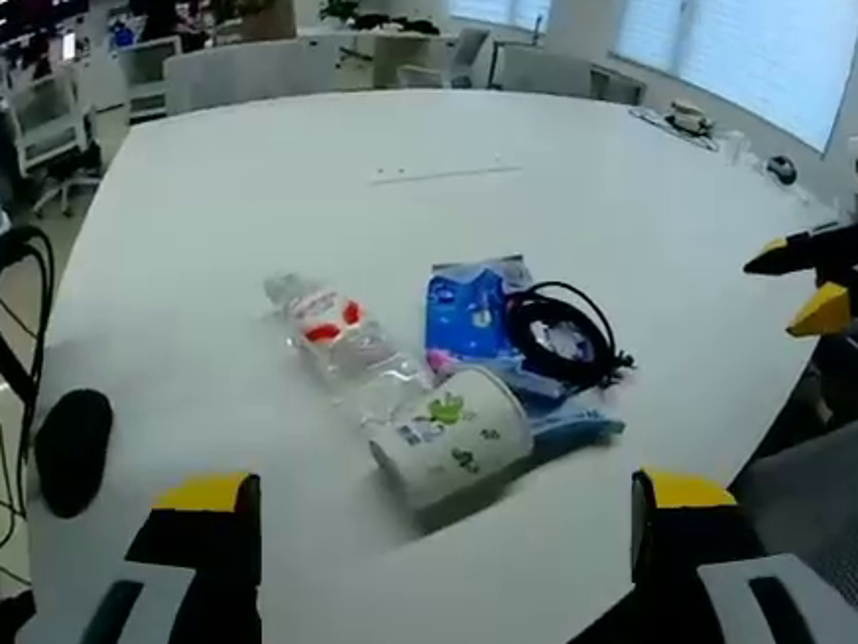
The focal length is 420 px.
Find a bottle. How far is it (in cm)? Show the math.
Pixel: (363, 367)
Edges: (315, 370), (367, 313)
Apparent size = sqrt((367 - 315)^2 + (370 - 313)^2) = 77 px
True size: about 5.6 cm
Distance = focal length * true size / apparent size = 420 * 5.6 / 77 = 30.5 cm
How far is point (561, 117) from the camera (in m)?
1.103
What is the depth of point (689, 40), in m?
1.999
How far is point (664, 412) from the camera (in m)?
0.319
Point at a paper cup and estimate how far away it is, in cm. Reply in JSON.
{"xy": [463, 432], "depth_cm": 22.5}
